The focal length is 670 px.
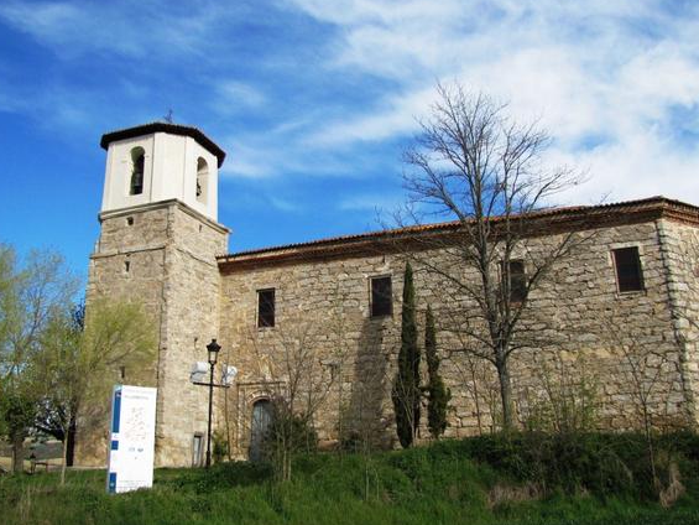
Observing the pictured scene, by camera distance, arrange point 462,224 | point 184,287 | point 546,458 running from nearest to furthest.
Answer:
1. point 546,458
2. point 462,224
3. point 184,287

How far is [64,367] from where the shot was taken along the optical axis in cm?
1663

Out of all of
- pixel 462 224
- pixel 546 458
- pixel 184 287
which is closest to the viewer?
pixel 546 458

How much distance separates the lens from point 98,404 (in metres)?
17.4

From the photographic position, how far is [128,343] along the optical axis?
17348mm

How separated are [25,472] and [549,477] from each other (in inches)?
486

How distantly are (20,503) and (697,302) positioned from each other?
1464 cm

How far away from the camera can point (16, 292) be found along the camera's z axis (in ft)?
57.8

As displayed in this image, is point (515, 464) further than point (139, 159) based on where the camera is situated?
No

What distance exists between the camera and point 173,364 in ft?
58.3

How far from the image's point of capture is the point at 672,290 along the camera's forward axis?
1575 cm

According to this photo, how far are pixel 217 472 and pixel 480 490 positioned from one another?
478 centimetres

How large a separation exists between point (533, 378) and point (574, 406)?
405 centimetres

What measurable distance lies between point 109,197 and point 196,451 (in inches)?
315

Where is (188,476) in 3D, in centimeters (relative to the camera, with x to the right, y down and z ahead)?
(-308, 408, 1276)

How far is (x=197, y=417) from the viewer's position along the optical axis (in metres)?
18.3

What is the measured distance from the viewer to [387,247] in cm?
1868

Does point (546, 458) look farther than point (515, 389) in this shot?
No

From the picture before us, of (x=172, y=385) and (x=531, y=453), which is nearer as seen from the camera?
(x=531, y=453)

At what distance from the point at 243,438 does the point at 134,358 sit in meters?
3.67

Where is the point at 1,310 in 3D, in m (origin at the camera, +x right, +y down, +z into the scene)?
(-8.98, 1.23, 17.17)

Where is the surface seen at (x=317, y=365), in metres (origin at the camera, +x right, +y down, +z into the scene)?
(-0.89, 2.85, 18.44)

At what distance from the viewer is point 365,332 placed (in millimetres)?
18271
